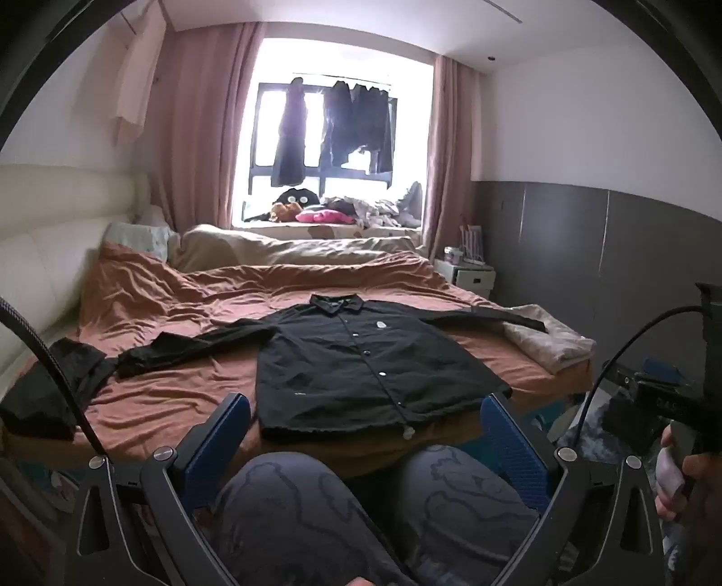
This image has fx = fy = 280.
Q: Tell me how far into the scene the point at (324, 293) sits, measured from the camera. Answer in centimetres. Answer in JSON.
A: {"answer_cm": 111.0}
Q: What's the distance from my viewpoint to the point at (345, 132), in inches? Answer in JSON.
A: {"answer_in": 79.4}
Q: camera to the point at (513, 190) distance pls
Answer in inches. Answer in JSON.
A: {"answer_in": 68.5}
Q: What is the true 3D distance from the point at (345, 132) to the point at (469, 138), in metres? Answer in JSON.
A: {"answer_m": 1.062}
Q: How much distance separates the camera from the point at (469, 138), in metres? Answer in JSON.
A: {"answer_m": 1.885}
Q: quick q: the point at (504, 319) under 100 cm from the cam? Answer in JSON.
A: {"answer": true}
